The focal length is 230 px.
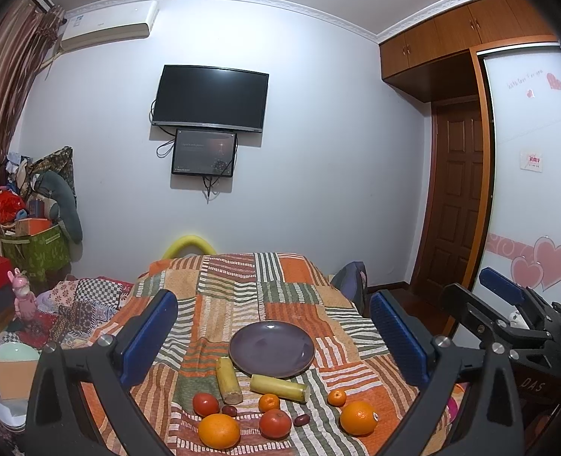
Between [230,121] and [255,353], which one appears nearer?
[255,353]

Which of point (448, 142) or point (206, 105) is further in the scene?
point (448, 142)

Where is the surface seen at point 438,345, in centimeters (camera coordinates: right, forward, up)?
(6.1, 6.5, -4.5)

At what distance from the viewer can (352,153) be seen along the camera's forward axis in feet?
5.549

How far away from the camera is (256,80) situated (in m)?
1.295

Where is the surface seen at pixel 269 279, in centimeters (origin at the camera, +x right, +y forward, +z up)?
(-3.8, 81.2, -18.3)

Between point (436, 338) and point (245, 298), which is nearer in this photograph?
point (436, 338)

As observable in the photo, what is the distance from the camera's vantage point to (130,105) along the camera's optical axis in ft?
3.718

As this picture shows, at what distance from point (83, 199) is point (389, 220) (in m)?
2.488

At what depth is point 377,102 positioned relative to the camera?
5.464 feet

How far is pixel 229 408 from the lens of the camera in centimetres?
28.9

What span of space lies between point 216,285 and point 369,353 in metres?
0.491

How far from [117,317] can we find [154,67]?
5.069 feet

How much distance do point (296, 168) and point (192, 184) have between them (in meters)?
0.716

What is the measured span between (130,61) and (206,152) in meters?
0.958

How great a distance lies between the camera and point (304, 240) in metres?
1.721

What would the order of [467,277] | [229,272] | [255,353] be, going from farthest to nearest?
[467,277] → [229,272] → [255,353]

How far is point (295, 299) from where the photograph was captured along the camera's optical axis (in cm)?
71.2

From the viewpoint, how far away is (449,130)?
162.1 centimetres

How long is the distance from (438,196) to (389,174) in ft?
1.894

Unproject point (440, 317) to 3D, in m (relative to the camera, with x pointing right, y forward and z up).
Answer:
(1.462, 1.620, -0.812)

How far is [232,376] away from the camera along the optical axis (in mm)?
358

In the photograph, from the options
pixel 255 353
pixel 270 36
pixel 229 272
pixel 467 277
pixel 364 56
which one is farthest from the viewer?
pixel 364 56
